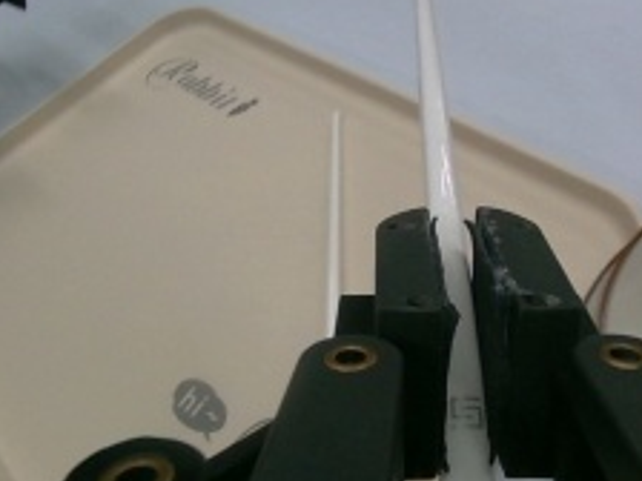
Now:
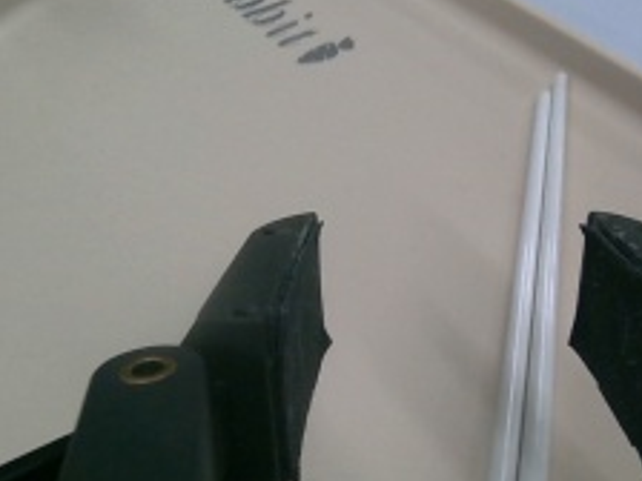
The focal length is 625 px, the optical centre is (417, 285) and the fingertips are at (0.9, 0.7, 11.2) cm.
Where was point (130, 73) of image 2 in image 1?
[134, 136]
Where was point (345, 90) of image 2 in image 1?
[254, 130]
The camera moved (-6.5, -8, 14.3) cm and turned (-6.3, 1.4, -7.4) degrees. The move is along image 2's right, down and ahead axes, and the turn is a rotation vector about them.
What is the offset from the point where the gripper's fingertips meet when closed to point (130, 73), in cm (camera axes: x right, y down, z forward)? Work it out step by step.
Match in image 1: (134, 136)
Lens distortion: small
Without the rotation = (134, 136) rotated by (6.3, -1.4, 7.4) degrees = (132, 21)
Parallax in y = 21 - 73 = -52 px
Pixels from centre = 21 - 285 = -264 px
Depth = (focal length · move down - pixels from centre · move ahead) / parallax = (625 · (-8) - (-264) · 14.3) / (-52) = (-5000 - (-3775.2)) / (-52) = -1224.8 / (-52) = 23.6 cm
Right of the camera ≈ -10.9 cm
Down from the camera ≈ -8.1 cm
From the fingertips = (right, down, depth) - fingertips = (-10.9, -8.1, 23.6) - (0.9, 0.7, 11.2) = (-11.8, -8.8, 12.4) cm
If I closed now, would that point be between the fingertips? no
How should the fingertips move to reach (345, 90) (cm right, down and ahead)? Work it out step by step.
Match in image 1: (254, 130)
Lens distortion: small
Without the rotation = (254, 130) rotated by (6.3, -1.4, 7.4) degrees = (258, 32)
Parallax in x = 258 - 345 = -87 px
Pixels from centre = 258 - 417 = -159 px
Depth = (focal length · move right - pixels from centre · move ahead) / parallax = (625 · (-6.5) - (-159) · 14.3) / (-87) = (-4062.5 - (-2273.7)) / (-87) = -1788.8 / (-87) = 20.6 cm
Right of the camera = (x - centre x) · depth / focal length = (345 - 417) · 20.6 / 625 = -2.4 cm
Down from the camera = (y - centre y) · depth / focal length = (90 - 285) · 20.6 / 625 = -6.4 cm
From the fingertips = (right, down, depth) - fingertips = (-2.4, -6.4, 20.6) - (0.9, 0.7, 11.2) = (-3.3, -7.1, 9.4) cm
If I closed now, would that point be between the fingertips? no
